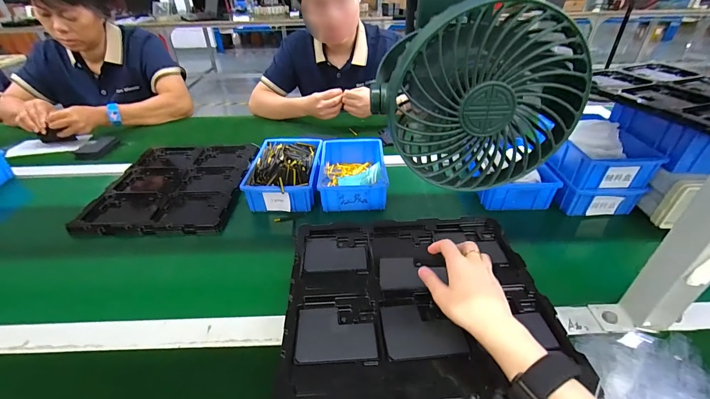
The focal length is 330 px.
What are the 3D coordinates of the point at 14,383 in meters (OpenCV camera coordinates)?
(-0.444, 0.240, 0.427)

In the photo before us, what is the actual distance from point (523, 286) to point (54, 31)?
131.8 centimetres

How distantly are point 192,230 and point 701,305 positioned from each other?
0.800m

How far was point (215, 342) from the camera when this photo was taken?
16.72 inches

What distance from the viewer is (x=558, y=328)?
0.377 meters

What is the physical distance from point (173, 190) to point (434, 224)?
54.3 centimetres

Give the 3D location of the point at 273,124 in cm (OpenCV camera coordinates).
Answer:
(-26.3, -24.2, 105.6)

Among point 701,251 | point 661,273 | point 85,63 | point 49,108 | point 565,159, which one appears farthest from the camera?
point 85,63

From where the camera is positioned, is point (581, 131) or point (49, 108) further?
point (49, 108)

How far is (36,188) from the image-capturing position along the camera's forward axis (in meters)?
0.782

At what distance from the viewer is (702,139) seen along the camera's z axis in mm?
496

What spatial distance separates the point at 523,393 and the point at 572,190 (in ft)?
1.499

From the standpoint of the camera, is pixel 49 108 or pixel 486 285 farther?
pixel 49 108

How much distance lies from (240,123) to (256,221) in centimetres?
48.6

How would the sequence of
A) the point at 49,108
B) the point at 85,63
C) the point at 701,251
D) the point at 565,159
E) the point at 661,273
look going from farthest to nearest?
1. the point at 85,63
2. the point at 49,108
3. the point at 565,159
4. the point at 661,273
5. the point at 701,251

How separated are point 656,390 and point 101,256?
3.038 ft

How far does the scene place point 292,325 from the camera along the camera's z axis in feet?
1.266

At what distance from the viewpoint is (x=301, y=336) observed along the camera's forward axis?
0.375 m

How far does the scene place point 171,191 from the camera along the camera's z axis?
69.6cm

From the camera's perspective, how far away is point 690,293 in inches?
14.55

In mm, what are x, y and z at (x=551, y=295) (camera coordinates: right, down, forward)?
(404, 197, 675)

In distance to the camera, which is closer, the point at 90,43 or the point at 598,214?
the point at 598,214

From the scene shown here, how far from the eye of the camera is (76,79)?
1.086 meters
